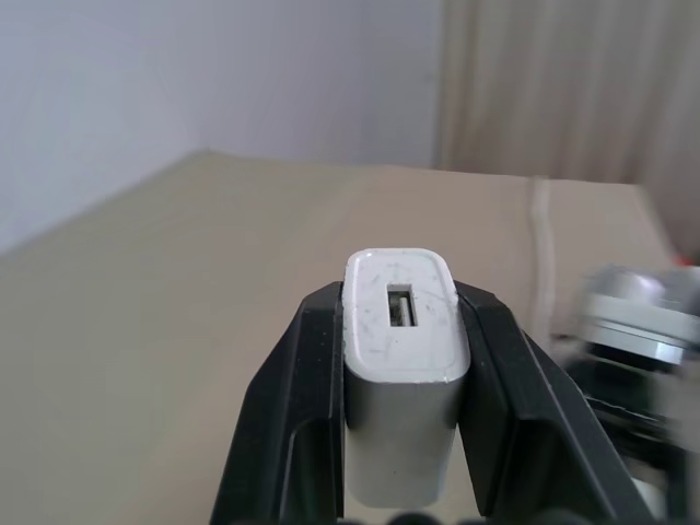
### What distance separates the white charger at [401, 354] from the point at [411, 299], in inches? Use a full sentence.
The straight-line distance between the white charger at [401, 354] and the point at [411, 299] is 0.6 in.

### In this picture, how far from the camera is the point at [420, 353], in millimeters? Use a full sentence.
In camera coordinates, the point at [420, 353] has a depth of 72 mm.

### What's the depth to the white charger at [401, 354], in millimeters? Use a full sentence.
From the viewpoint of this photo, the white charger at [401, 354] is 72 mm away.

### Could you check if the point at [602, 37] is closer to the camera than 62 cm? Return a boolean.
False

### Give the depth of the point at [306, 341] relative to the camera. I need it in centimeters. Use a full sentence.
From where the picture was taken, the point at [306, 341] is about 7.1 cm away.

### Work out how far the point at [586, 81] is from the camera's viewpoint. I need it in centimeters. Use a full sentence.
The camera is separated from the point at [586, 81] by 126.7 cm.

